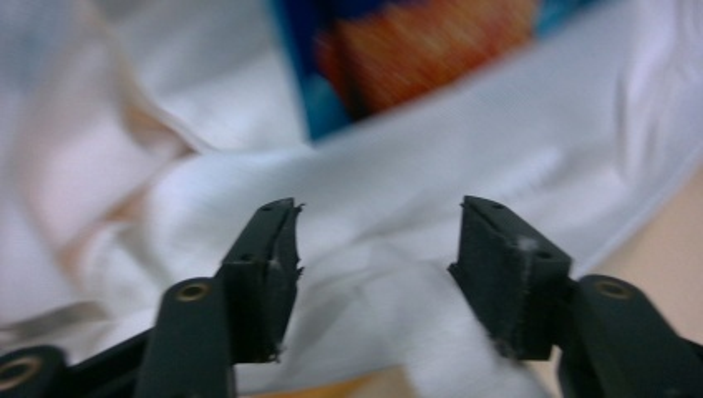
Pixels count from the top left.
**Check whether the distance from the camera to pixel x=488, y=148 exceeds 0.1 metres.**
Yes

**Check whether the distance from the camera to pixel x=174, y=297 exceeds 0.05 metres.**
Yes

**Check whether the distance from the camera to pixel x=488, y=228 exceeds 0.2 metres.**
No

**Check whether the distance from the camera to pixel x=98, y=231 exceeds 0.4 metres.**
No

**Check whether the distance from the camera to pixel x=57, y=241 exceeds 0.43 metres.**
No

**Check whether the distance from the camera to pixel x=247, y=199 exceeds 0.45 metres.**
No

